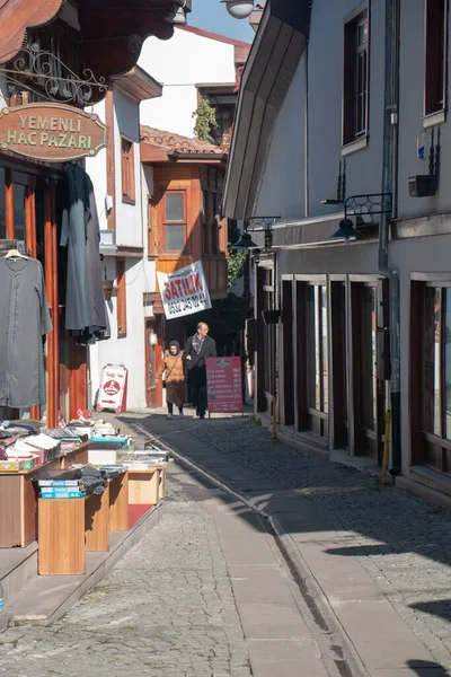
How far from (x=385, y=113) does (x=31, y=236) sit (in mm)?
4211

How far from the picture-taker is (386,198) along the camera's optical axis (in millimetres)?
14000

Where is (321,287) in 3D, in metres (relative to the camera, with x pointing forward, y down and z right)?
(18.00, -0.75, 1.40)

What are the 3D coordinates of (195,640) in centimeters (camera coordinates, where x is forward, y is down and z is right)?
(748, 182, -18)

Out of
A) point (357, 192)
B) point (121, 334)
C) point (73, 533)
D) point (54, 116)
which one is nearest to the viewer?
point (73, 533)

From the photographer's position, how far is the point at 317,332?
719 inches

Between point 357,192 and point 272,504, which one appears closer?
point 272,504

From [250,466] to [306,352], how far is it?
10.2ft

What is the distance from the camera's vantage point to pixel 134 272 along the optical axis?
106ft

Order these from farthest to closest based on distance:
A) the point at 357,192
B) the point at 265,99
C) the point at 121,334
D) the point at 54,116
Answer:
1. the point at 121,334
2. the point at 265,99
3. the point at 357,192
4. the point at 54,116

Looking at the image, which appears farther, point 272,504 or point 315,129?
point 315,129

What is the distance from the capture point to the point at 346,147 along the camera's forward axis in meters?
16.0

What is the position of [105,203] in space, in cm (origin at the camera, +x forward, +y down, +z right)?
(2830, -308, -274)

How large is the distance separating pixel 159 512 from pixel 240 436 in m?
9.04

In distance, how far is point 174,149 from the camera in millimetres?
34094

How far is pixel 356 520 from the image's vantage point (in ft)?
38.2

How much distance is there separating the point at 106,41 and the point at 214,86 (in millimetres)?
29469

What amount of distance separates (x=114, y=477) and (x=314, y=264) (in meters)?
8.42

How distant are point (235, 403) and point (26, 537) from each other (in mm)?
16176

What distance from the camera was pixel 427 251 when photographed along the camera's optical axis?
12.7 meters

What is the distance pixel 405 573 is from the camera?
923 centimetres

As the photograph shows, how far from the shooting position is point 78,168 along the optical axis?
14844mm

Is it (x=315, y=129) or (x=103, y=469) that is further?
(x=315, y=129)
